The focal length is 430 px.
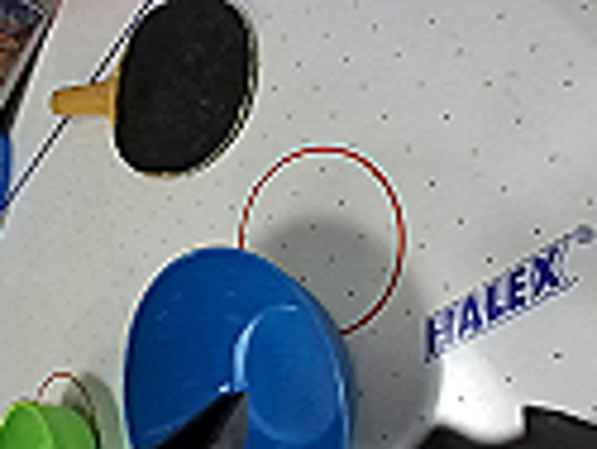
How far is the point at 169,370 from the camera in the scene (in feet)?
0.926

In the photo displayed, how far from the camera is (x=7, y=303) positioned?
52.7cm

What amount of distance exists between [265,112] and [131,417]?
0.705ft

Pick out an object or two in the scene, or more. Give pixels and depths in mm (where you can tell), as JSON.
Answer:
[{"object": "green bowl", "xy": [40, 427]}, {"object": "blue bowl", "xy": [236, 360], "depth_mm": 296}]

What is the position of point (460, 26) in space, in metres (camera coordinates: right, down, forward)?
(0.086, -0.105, 0.224)

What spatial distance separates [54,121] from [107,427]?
0.323 m

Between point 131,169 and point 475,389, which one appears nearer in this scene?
point 475,389

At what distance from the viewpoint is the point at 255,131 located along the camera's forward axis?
1.011ft

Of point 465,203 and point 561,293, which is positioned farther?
point 465,203

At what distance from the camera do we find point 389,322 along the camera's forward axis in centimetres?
23.9

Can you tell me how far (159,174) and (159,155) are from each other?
1.6cm

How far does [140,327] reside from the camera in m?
0.272

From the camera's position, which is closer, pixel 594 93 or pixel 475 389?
pixel 594 93

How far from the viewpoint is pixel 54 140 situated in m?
0.482

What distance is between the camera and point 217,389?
0.962ft

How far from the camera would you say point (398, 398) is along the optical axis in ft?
0.762

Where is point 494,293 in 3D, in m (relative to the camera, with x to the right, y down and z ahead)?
(0.096, 0.034, 0.206)

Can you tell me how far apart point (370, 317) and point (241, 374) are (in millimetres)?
106
